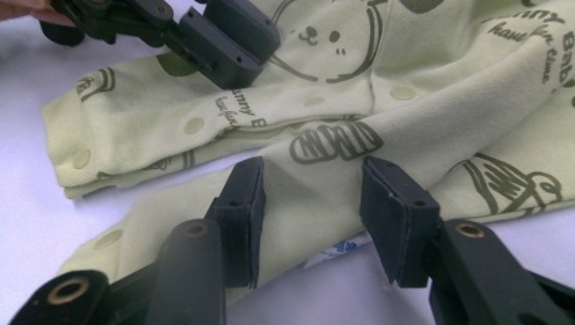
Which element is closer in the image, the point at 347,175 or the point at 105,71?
the point at 347,175

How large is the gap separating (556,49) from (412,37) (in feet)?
0.15

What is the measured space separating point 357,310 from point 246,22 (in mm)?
135

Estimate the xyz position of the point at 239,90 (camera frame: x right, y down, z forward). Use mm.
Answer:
(-23, -35, 144)

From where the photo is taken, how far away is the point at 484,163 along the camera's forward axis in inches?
4.57

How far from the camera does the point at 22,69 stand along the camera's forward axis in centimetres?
19.3

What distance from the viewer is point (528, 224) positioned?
10.6 cm

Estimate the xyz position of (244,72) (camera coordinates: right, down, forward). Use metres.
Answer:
(-0.020, -0.041, 0.136)

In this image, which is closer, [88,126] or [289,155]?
[289,155]

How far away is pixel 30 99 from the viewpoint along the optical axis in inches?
7.00

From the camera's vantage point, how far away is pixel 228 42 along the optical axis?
133mm

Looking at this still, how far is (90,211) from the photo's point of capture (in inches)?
5.32

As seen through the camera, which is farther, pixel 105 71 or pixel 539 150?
pixel 105 71

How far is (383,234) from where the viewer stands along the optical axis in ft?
0.25

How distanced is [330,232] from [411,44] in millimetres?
82

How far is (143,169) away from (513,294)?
0.436ft

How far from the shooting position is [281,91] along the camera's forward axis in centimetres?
14.0

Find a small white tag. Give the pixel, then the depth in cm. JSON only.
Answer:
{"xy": [335, 249], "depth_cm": 9.1}
